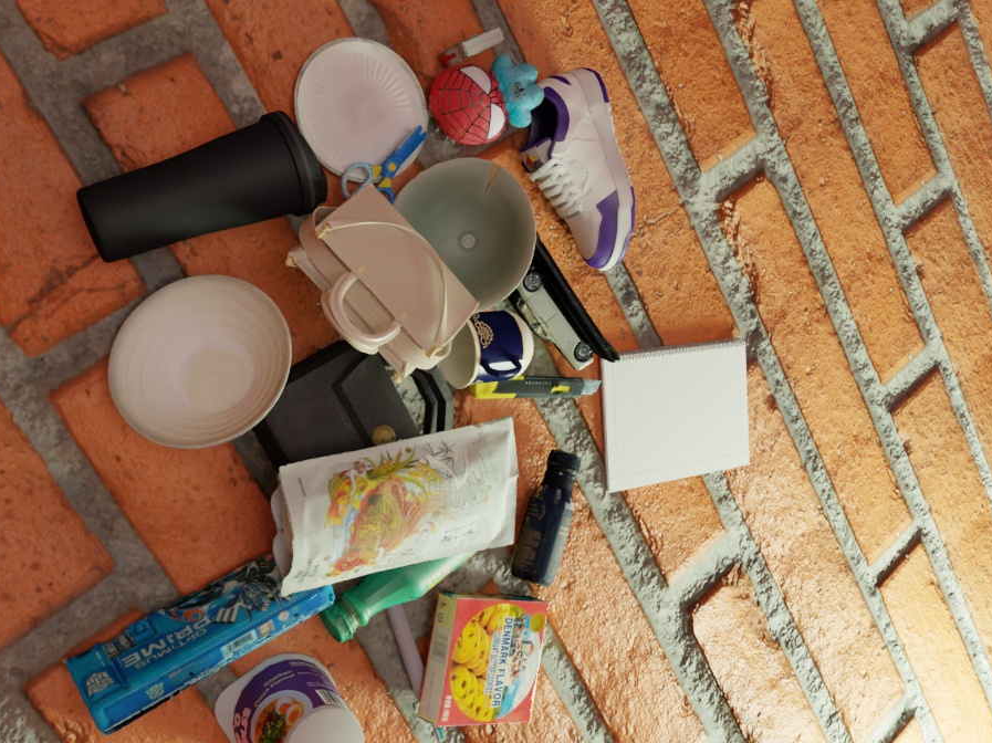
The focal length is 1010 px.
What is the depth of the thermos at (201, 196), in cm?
98.2
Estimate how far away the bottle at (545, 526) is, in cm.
121.3
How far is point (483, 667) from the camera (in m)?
1.150
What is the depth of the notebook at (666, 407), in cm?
134.5
